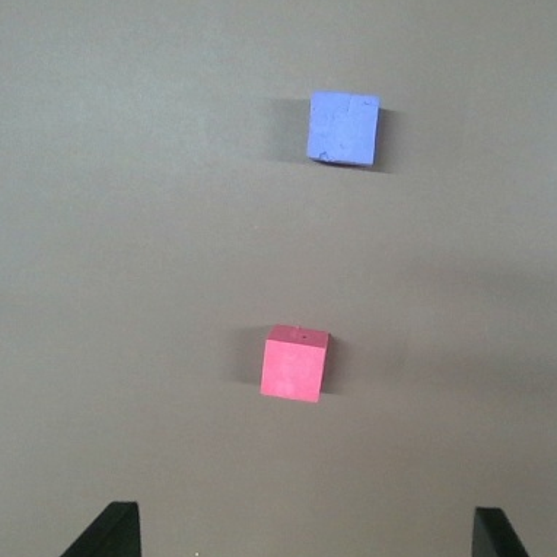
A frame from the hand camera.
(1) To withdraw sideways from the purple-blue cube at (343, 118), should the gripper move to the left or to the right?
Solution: left
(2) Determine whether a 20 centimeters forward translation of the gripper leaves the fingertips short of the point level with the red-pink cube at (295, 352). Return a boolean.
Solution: True
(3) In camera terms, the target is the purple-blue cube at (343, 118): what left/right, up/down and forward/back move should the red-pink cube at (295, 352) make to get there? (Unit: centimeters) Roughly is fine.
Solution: right by 5, up by 21, back by 5
